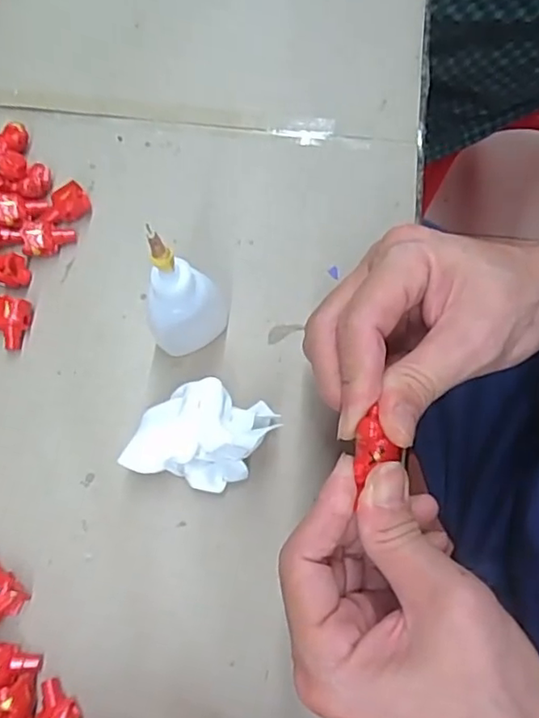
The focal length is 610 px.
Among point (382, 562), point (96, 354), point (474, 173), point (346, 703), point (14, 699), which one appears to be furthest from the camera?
point (474, 173)

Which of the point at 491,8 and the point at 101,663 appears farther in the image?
the point at 491,8

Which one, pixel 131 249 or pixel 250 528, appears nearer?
pixel 250 528

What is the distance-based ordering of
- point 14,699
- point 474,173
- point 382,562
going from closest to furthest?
point 382,562 < point 14,699 < point 474,173

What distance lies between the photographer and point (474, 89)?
2.163 feet

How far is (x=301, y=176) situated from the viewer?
0.322 meters

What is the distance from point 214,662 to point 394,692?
9.8 centimetres

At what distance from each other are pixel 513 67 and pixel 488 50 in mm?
32

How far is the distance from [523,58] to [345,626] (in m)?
0.606

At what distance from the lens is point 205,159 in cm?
32.8

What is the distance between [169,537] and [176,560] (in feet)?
0.034

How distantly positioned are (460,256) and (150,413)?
0.142m

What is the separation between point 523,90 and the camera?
25.53 inches

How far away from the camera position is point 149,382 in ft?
0.953

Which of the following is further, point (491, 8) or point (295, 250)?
point (491, 8)

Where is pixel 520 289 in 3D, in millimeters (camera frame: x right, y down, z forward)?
(94, -26, 230)

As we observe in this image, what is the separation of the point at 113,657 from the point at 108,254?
0.186 m

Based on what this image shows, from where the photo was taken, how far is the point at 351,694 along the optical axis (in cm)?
18.5

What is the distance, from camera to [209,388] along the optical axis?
0.259m

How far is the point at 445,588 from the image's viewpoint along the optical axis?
0.190m

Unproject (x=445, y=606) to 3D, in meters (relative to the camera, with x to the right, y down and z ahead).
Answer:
(0.054, 0.076, 0.187)

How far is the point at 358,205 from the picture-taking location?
317mm

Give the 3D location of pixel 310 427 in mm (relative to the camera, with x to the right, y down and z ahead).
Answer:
(19, 32, 282)
